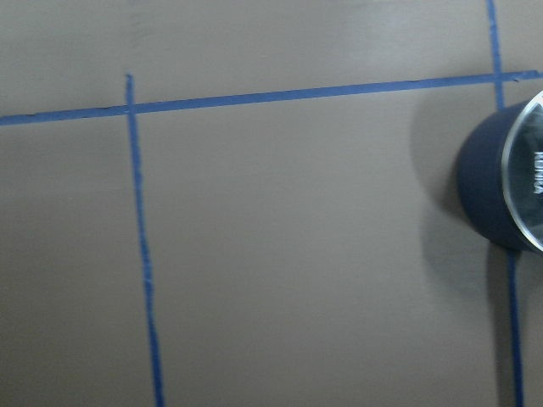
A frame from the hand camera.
> Tell me the distance between the camera and the point at (370, 95). Use centimetres.
Its depth is about 43.2cm.
> Who's farther from the camera here, the point at (398, 218) or the point at (510, 143)?
The farther one is the point at (398, 218).
> Judging from the image, how far is the point at (370, 95) from the point at (510, 143), in centimetres?
About 14.7cm, straight-line.
> Say the depth of the point at (504, 382). Use centimetres.
The depth is 44.9cm.
